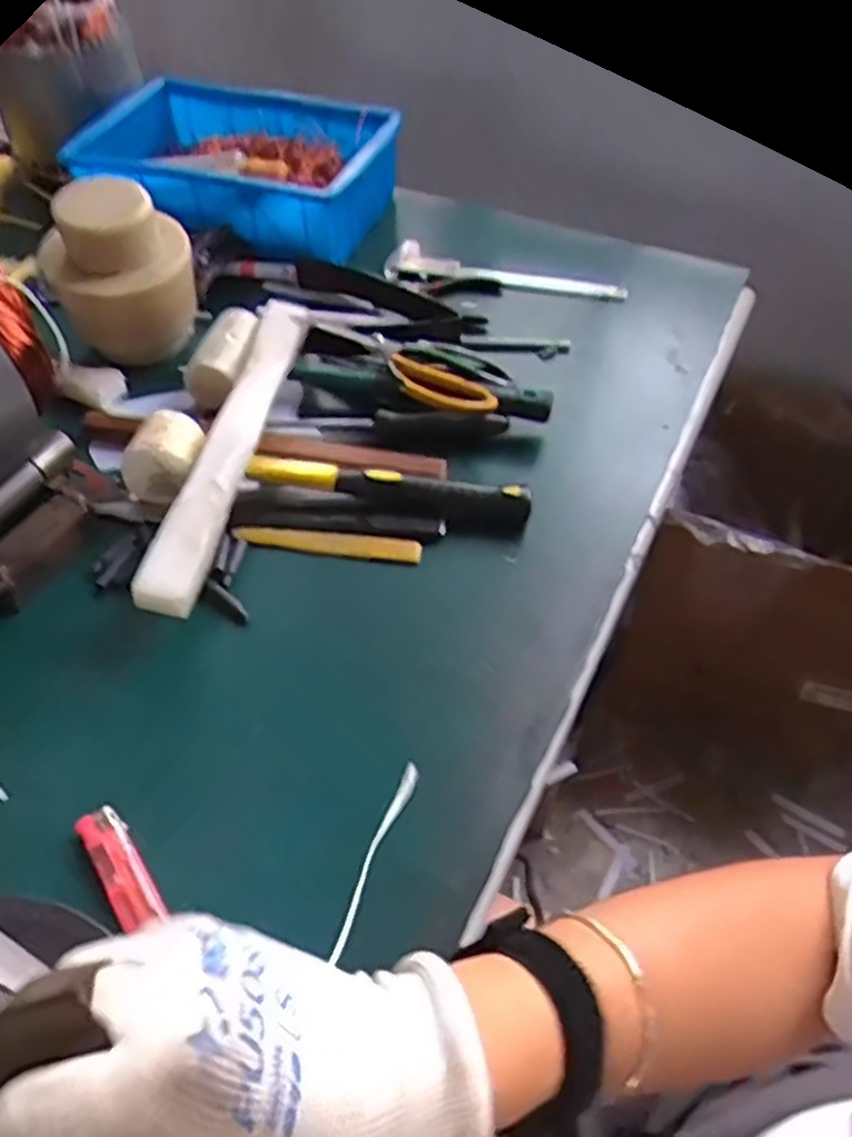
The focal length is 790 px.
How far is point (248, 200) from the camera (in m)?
0.785
